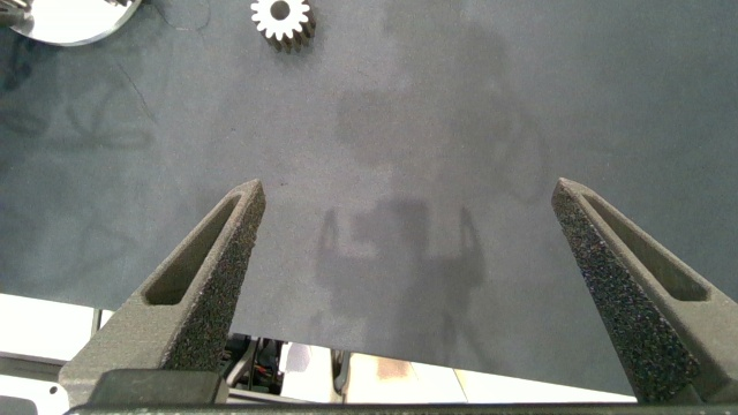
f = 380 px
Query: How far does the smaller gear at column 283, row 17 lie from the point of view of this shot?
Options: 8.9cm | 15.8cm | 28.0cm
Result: 28.0cm
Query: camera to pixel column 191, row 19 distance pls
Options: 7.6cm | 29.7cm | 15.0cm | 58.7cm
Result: 29.7cm
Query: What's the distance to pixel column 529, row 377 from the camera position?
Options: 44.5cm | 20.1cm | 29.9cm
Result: 29.9cm
